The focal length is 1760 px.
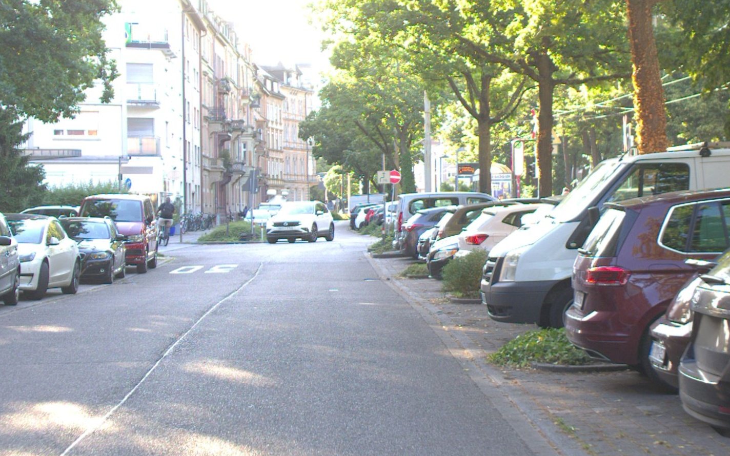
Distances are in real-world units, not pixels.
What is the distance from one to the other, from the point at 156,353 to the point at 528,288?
151 inches

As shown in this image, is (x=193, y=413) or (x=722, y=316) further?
(x=193, y=413)

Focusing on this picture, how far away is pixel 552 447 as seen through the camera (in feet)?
36.9

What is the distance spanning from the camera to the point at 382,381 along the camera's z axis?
49.3 ft

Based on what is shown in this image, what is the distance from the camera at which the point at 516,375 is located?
15.5m

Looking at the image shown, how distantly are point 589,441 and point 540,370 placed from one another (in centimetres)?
448

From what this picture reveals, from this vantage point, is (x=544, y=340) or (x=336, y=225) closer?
(x=544, y=340)

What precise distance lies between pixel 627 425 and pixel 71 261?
64.9ft

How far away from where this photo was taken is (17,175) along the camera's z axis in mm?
70080

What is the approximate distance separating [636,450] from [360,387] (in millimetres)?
3970

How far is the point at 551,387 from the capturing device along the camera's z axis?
14.5m

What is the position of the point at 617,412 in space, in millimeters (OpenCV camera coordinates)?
(1829, 1323, 12747)

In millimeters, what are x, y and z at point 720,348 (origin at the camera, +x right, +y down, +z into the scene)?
(1803, 609, 8958)

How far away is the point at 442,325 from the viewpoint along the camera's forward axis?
21.4 meters

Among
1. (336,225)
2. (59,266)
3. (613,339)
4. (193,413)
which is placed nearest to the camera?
(193,413)

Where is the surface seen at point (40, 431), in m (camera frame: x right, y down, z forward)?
(-2.14, 1.34, 11.56)

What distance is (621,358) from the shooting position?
44.9 ft

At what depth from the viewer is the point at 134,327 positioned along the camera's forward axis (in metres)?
21.2

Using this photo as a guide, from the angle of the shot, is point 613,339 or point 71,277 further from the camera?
point 71,277

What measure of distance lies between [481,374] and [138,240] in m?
28.3

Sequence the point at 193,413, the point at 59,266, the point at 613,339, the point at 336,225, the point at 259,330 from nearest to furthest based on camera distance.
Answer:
the point at 193,413
the point at 613,339
the point at 259,330
the point at 59,266
the point at 336,225

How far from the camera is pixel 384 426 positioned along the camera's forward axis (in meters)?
12.4

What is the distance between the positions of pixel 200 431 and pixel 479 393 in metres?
3.32
